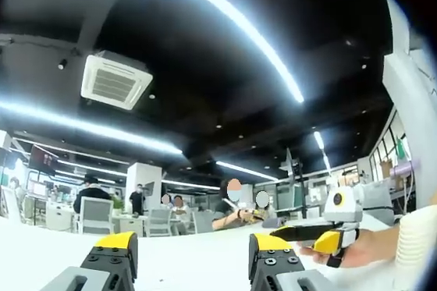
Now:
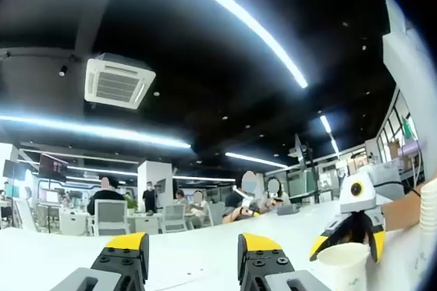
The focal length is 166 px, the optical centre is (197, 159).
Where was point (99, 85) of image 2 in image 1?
[96, 82]
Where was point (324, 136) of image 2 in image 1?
[316, 151]
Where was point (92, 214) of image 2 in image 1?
[78, 211]
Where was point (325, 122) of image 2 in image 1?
[318, 138]
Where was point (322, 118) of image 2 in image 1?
[316, 133]
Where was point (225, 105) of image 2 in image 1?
[219, 114]
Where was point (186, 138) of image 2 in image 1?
[178, 143]
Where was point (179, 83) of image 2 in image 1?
[175, 87]
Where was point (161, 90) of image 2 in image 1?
[156, 93]
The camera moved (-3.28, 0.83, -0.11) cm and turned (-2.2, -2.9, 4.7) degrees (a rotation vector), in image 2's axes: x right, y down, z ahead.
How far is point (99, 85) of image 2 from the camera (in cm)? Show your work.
Same point in image 1: (96, 82)
Lens distortion: too large to triangulate
Depth by eye ≈ 197.0 cm
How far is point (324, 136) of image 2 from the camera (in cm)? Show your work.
Same point in image 1: (316, 151)
Lens distortion: too large to triangulate
Depth by eye ≈ 418.0 cm
